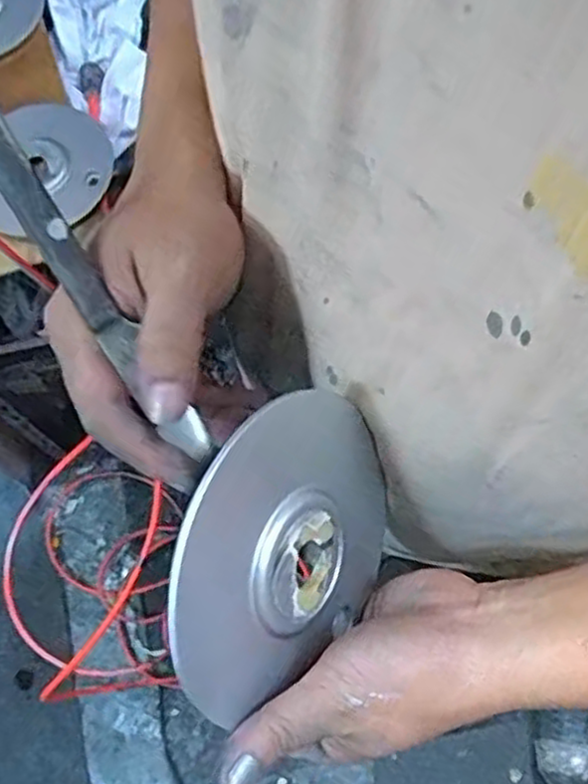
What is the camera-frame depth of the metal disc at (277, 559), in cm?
30.7
